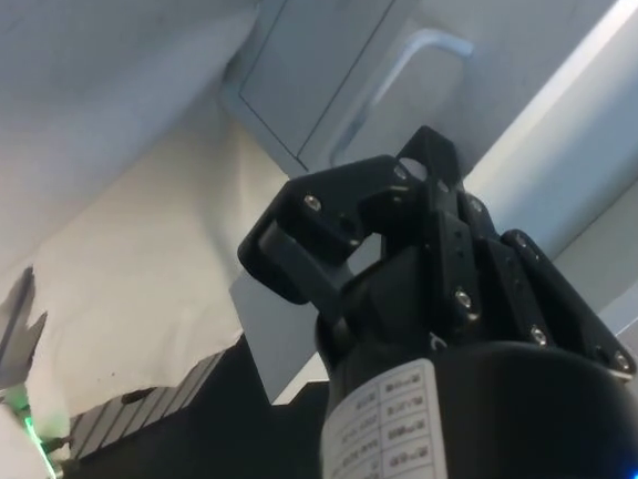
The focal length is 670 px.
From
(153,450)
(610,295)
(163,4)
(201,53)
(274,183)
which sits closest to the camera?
(610,295)

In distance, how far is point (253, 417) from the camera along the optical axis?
1.171 metres

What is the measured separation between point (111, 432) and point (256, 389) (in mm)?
251

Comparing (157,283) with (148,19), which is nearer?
(148,19)

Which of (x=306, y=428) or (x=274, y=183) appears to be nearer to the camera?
(x=274, y=183)

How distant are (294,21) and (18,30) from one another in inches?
7.41

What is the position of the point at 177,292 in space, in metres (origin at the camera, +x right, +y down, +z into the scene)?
(-0.167, 0.062, 0.799)

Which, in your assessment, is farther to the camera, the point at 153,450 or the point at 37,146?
the point at 153,450

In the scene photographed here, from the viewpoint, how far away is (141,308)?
0.775 meters

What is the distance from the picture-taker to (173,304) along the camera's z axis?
2.688 feet

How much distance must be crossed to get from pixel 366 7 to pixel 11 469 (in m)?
0.532

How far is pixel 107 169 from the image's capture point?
1.683 feet

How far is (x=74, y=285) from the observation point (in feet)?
2.095

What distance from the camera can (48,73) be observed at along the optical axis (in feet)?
1.436

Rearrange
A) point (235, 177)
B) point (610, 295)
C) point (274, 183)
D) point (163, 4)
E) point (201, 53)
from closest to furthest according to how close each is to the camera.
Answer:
point (610, 295) → point (163, 4) → point (201, 53) → point (235, 177) → point (274, 183)

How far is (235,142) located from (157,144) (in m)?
0.085

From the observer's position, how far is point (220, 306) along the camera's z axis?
92.1 cm

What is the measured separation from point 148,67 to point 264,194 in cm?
27.0

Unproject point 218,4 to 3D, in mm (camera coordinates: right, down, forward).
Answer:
(-71, -166, 488)

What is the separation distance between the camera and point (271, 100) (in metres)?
0.529

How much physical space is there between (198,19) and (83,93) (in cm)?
9.5

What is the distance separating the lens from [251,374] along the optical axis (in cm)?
116.6

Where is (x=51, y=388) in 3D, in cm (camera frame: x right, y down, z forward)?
(-27.2, 15.2, 69.5)
